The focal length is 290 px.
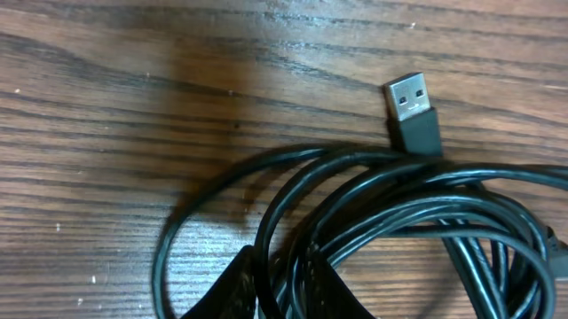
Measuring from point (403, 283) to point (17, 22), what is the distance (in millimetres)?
163

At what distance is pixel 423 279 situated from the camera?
5.13 inches

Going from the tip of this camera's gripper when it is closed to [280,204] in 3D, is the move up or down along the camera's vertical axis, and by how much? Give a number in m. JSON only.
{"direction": "up", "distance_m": 0.018}

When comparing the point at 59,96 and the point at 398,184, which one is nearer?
the point at 59,96

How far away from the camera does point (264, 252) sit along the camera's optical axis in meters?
0.10

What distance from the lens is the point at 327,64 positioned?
0.09 meters

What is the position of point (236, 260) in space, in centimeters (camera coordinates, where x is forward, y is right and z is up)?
(8.1, -1.4, -2.8)

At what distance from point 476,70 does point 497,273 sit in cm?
8.2

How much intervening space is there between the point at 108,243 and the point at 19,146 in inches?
1.56

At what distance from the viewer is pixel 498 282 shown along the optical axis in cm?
11.6

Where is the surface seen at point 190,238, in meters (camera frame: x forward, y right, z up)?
(0.103, -0.034, -0.028)

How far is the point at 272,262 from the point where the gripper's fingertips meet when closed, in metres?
0.02

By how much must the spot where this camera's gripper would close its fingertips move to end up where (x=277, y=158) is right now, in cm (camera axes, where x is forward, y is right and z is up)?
(0.3, -0.2, 3.4)

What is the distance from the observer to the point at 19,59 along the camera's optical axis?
0.255ft

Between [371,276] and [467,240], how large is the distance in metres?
0.04

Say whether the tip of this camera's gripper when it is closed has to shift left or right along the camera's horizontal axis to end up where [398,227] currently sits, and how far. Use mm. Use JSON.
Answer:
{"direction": "right", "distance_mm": 42}

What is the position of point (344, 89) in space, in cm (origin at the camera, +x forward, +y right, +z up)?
(9.6, 2.0, 2.4)

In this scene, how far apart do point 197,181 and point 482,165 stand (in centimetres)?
10.2

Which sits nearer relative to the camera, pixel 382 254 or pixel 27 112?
pixel 27 112

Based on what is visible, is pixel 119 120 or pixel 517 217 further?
pixel 517 217

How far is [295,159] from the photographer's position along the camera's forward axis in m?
0.10

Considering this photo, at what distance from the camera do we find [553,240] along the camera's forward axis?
13.1 cm

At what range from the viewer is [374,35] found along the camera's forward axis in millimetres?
92

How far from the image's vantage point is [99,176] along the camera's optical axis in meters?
0.09

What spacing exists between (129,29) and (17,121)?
42mm
